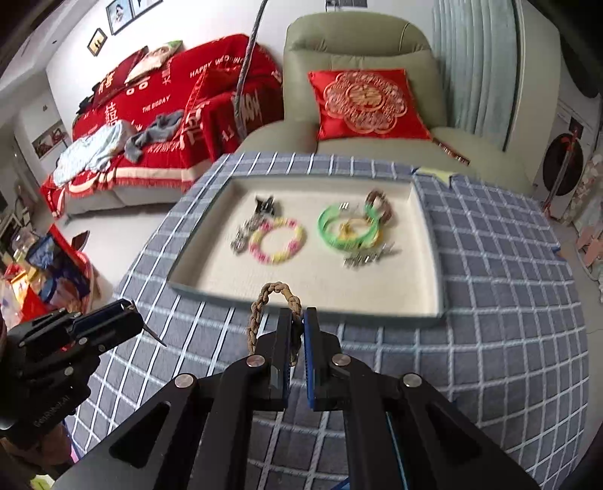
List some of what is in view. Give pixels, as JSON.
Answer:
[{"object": "pink-and-yellow bead bracelet", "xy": [277, 241]}, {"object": "green bangle", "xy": [346, 230]}, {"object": "braided tan bracelet", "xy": [277, 290]}, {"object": "grey tray", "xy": [377, 311]}]

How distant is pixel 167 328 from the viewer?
0.778ft

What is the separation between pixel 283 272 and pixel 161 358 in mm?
176

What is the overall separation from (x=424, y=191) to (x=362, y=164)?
128 millimetres

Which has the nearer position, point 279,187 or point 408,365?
point 408,365

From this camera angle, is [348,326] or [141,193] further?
[141,193]

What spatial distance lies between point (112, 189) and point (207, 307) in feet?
4.78

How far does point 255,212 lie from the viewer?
333 mm

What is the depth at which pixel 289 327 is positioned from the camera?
0.10 m

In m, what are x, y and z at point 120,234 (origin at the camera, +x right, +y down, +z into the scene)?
(-1.223, -0.159, 1.276)

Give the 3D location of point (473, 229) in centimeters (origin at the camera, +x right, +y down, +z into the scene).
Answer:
(26.9, -4.2, 27.1)

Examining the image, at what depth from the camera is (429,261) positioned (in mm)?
224

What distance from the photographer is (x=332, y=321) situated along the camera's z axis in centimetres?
21.3

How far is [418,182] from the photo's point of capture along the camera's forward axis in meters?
0.35

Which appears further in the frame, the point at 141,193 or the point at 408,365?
the point at 141,193

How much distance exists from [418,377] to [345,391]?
1.08 inches

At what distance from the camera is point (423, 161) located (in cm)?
54.8

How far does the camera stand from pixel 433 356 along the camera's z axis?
182 millimetres
